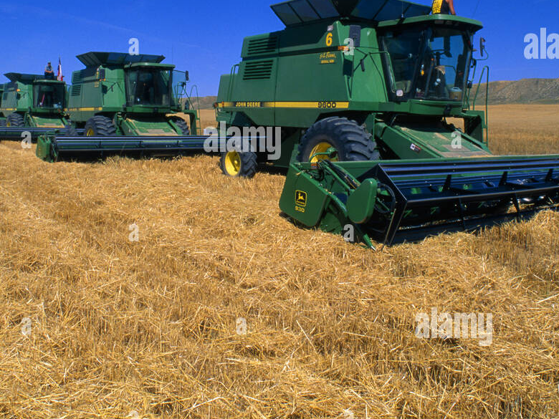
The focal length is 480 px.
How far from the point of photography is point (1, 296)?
344 cm

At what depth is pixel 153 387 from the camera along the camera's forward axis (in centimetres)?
247

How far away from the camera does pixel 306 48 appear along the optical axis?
8033 mm

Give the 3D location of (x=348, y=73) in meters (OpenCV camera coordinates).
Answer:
(1.03, -2.06, 7.23)

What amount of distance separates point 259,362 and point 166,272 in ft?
5.16

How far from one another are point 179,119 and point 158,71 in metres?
1.58

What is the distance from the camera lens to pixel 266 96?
8.94m

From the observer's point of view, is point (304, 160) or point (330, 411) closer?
point (330, 411)

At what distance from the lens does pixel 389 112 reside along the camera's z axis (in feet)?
23.9

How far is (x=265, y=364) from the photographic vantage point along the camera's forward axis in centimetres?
269

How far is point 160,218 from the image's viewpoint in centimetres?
581

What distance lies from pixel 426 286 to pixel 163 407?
7.38ft

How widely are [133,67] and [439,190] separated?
11.1 m

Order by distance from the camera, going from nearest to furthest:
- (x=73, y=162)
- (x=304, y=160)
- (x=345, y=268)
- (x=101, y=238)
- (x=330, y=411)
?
(x=330, y=411) < (x=345, y=268) < (x=101, y=238) < (x=304, y=160) < (x=73, y=162)

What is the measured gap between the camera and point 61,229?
517 cm

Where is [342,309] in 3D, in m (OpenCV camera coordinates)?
(0.43, 0.67, 3.41)

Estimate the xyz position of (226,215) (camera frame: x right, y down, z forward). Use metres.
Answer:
(-0.65, 0.07, 5.81)

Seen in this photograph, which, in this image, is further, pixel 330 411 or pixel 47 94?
pixel 47 94

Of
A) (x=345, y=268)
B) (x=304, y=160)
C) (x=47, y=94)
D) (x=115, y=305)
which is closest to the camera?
(x=115, y=305)

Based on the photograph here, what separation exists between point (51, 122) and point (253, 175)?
15.5m

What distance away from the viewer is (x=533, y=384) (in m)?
2.65

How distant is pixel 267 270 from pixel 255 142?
5.15 meters

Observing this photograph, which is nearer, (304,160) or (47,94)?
(304,160)
